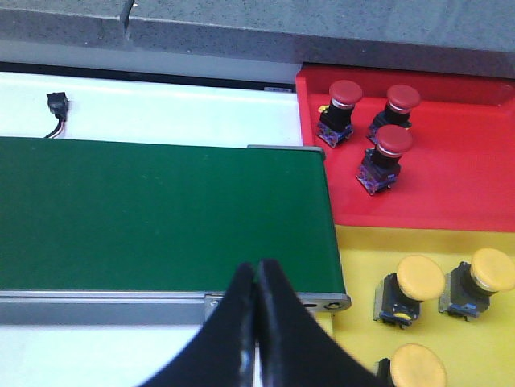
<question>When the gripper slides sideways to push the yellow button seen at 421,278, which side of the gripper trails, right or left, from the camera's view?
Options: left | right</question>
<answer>left</answer>
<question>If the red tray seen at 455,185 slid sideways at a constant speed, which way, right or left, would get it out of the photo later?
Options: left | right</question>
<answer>left</answer>
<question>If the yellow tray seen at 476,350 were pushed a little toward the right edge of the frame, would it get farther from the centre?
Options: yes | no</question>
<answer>yes</answer>
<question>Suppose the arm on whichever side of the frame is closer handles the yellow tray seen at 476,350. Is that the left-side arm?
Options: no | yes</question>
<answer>no</answer>
